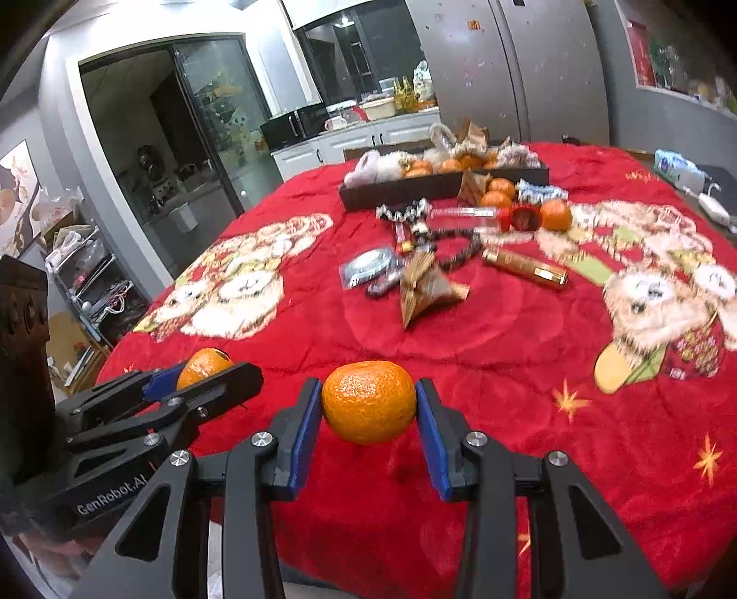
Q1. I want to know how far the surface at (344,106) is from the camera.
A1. around 177.7 cm

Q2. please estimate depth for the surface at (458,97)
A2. around 101.9 cm

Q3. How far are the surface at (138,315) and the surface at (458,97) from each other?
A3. around 200.8 cm

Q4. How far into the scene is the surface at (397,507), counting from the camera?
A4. around 12.0 cm

